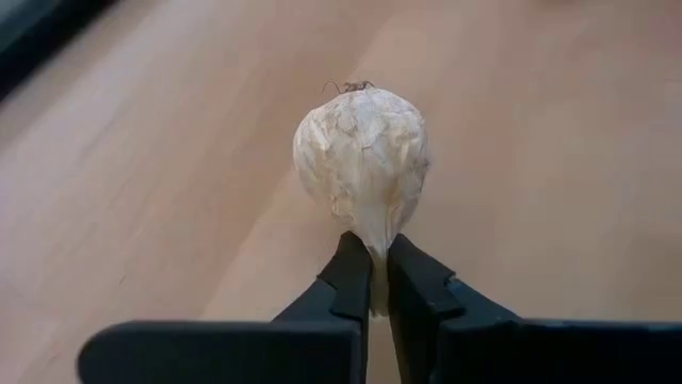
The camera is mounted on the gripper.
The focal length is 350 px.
11 inches: is the surface at (530, 253) farther than that from the camera? Answer yes or no.
=> no
Report the depth value at the whitish garlic bulb at pixel (362, 155). Give it in inches. No need to be exact. Don't use digits.
=> four inches
Is the surface at (443, 222) more in the foreground than the surface at (417, 363)? Answer yes or no.
=> no
